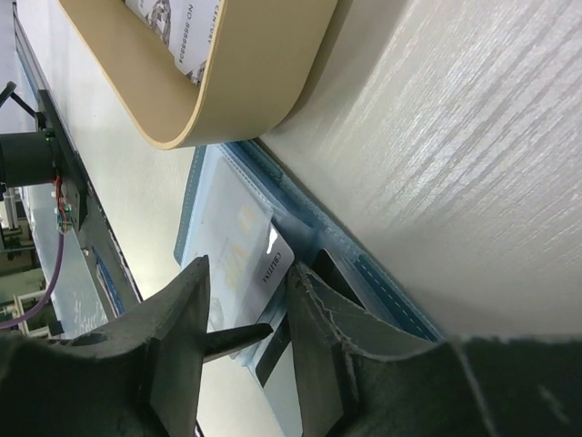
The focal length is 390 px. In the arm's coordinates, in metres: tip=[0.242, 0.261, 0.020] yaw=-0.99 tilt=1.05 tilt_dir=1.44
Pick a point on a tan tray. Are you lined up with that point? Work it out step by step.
Tan tray: at (246, 111)
Spot straight below the gripper: (258, 261)
Gap right in the image ≈ 0.010 m (measured in the arm's xy plane; from this camera angle, the point appears left of the landing spot)
Gap up in the image ≈ 0.056 m
Image right, in the arm's axes = (cos(yaw), sin(yaw)) = (cos(-0.99), sin(-0.99)) = (0.549, -0.836)
Image up, in the arm's axes = (-sin(yaw), cos(yaw)) = (0.836, 0.549)
Move = gap right × image right + gap up × image up = 0.010 × (0.549, -0.836) + 0.056 × (0.836, 0.549) = (0.052, 0.022) m
Goal = tip + move = (0.242, 0.261) + (0.052, 0.022) = (0.294, 0.283) m
Distance to move = √(0.052² + 0.022²) = 0.056 m
Lined up (within 0.02 m)? 0.056 ≥ 0.02, so no
